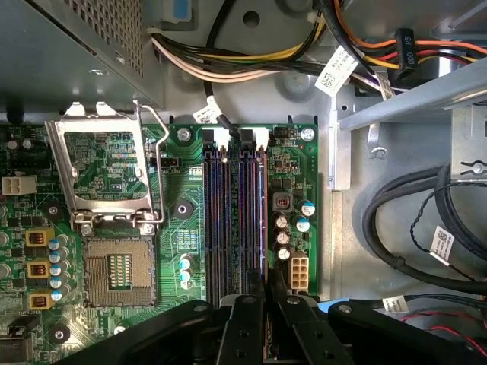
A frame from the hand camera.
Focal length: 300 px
1. After a horizontal mirror of the image, is the ram found to the left or right of the processor socket?
[A] left
[B] right
A
2. After turning the image a quarter turn clockwise, would the ram sit above or below the processor socket?
[A] below
[B] above
A
